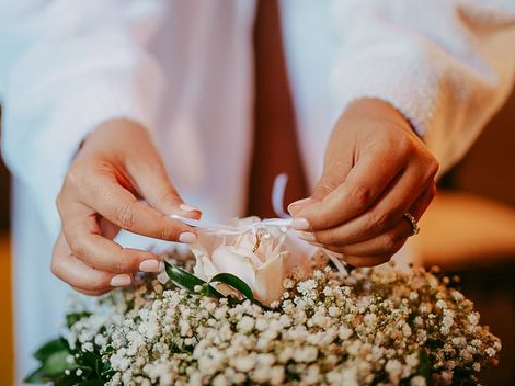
### Give me the depth of the white rose. A rough figure will do.
about 62 cm

### Give the 3D distance separating the white flower arrangement seen at <270, 322> and pixel <81, 50>. A rough figure will do.
about 30 cm

### How distant is the white rose seen at <252, 256> from pixel <369, 101>? A rough figure will do.
about 16 cm

### Nearer to camera: pixel <369, 101>, or pixel <299, 309>?
pixel <299, 309>

### For this image, determine the depth of the white flower arrangement. A rough figure will do.
about 59 cm

### Range to pixel <343, 230>? A rough figure will do.
about 63 cm

